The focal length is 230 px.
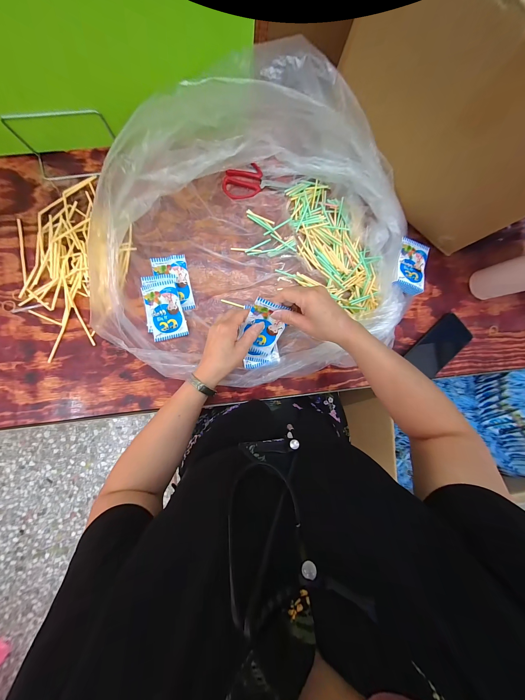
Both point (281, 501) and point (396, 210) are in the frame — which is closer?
point (281, 501)

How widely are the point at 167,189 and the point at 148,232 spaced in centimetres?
9.8

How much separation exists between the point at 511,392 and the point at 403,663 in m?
0.82

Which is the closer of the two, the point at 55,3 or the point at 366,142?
the point at 366,142

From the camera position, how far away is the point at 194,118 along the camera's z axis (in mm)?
332

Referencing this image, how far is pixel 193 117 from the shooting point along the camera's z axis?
329 millimetres

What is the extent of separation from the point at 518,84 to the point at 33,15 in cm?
95.2

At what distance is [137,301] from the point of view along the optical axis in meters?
0.44

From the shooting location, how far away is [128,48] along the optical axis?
66.2 cm

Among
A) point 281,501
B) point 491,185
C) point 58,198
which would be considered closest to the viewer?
point 281,501

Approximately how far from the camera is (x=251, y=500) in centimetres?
20.9

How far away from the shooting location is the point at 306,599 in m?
0.15

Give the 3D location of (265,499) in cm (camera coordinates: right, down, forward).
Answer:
(0.3, 13.6, 21.0)

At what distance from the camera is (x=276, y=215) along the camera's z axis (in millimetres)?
465

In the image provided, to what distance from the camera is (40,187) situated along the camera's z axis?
1.403 feet

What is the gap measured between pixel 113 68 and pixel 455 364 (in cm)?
121.0

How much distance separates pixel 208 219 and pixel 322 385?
40.0 cm

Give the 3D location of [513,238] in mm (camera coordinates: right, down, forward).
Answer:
(616, -275, 571)

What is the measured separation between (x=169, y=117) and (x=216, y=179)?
15.5 centimetres

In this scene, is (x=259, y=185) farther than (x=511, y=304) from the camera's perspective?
No

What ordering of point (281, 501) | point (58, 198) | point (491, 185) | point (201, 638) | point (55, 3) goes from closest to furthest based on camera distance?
point (201, 638)
point (281, 501)
point (491, 185)
point (58, 198)
point (55, 3)

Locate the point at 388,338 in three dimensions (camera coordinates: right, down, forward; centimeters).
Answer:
(24.5, -2.2, 45.2)

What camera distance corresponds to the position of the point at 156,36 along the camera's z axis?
2.231 feet
